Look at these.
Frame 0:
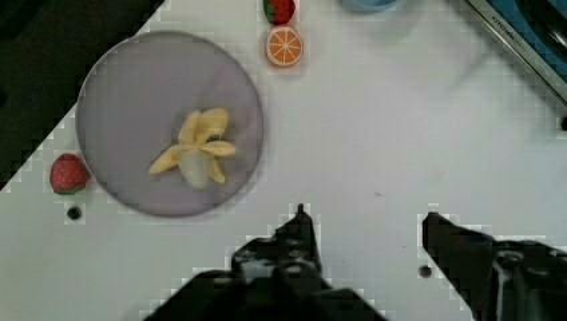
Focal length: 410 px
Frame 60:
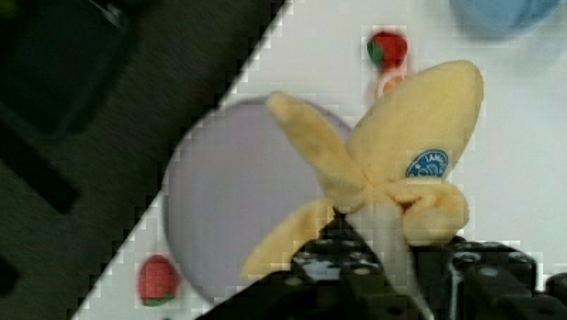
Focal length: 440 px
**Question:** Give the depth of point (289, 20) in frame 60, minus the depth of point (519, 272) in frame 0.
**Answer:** 13.1 inches

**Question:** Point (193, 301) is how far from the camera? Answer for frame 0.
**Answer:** approximately 3.7 inches

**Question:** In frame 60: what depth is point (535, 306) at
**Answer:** approximately 3.5 inches

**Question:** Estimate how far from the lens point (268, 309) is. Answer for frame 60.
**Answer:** approximately 3.7 inches

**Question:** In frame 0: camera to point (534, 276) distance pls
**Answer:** approximately 4.4 inches

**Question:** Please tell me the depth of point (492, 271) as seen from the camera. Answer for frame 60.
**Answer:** approximately 4.6 inches

